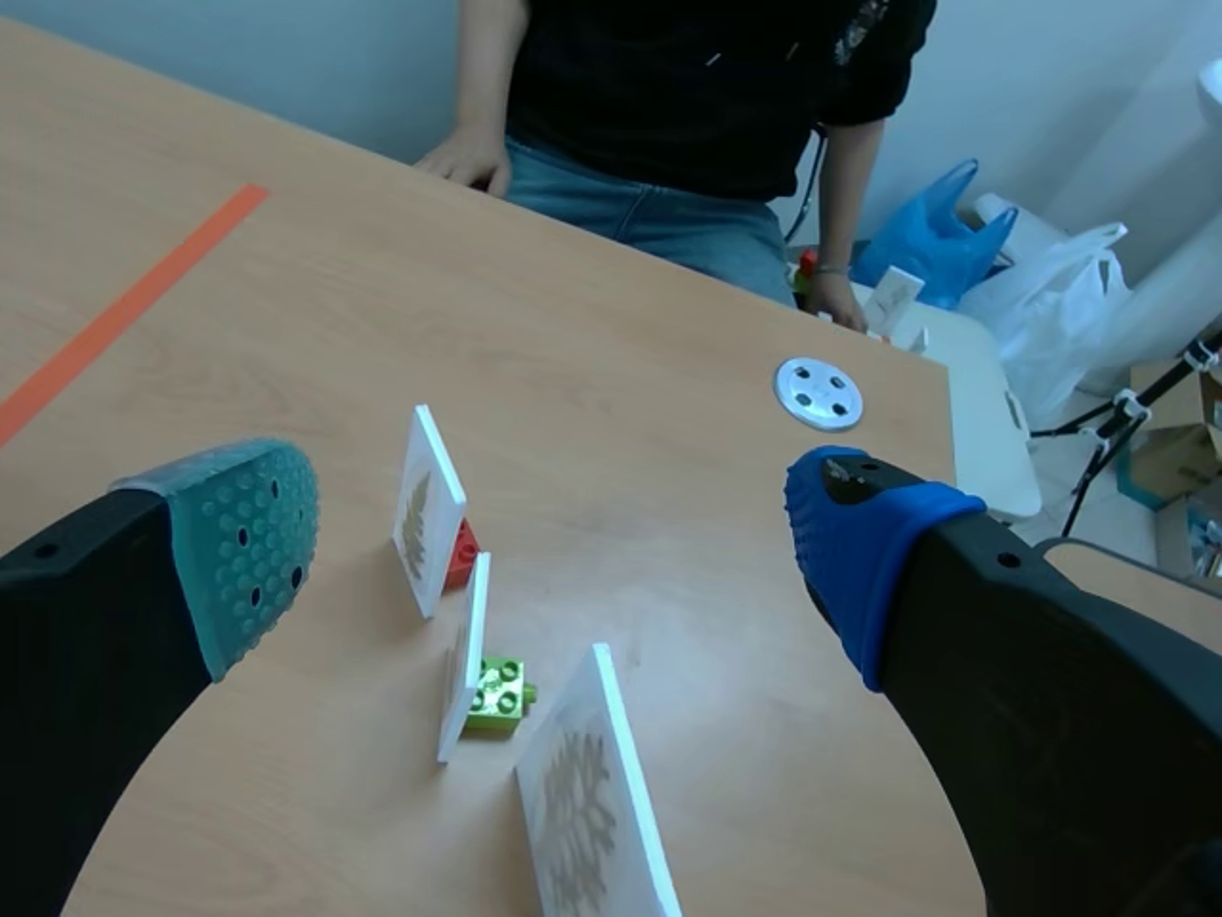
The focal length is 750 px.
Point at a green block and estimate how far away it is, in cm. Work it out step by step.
Pixel: (503, 702)
Opposite edges: (495, 732), (513, 660)
Span in the image = √((513 - 495)² + (732 - 660)²) = 74 px
Physical span ≈ 3.7 cm
Depth = focal length × physical span / span in the image = 750 × 3.7 / 74 = 37.5 cm
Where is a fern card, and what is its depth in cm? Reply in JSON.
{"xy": [430, 511], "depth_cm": 36.4}
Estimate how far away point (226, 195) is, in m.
0.576
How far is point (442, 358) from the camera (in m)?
0.534
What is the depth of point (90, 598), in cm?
7.9
